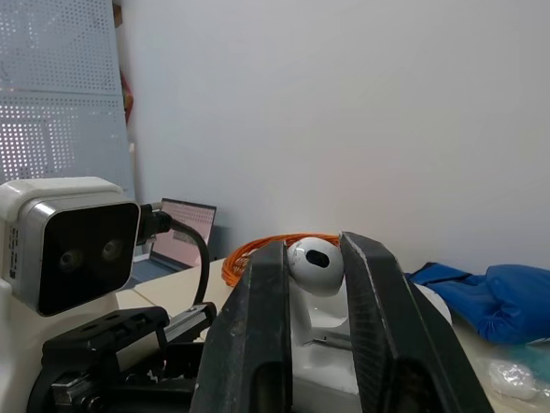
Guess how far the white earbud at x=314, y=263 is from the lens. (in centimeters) 9.6 cm
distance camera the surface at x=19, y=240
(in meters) 0.129 m
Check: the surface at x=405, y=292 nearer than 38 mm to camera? nope
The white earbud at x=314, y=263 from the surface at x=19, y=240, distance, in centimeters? 10.6 cm
